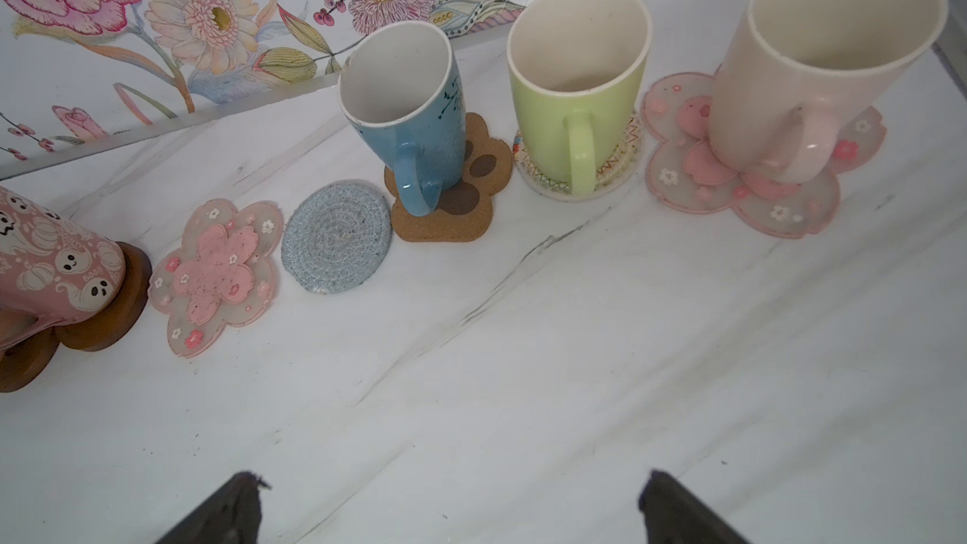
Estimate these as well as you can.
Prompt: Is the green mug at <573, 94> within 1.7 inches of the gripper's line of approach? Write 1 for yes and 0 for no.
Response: 0

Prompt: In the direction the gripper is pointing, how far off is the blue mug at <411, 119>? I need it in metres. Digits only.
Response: 0.196

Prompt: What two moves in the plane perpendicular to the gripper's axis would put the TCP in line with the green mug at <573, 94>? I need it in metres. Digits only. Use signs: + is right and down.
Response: 0.074, -0.073

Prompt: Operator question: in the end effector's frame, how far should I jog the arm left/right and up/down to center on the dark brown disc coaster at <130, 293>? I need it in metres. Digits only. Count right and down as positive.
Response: -0.312, 0.105

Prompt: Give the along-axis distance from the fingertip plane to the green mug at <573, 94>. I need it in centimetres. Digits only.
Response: 17.3

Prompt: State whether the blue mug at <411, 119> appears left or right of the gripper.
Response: left

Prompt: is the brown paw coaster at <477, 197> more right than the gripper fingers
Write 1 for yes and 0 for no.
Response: 1

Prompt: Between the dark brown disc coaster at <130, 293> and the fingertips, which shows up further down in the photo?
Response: the fingertips

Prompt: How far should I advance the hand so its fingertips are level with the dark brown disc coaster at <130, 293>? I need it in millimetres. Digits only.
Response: 280

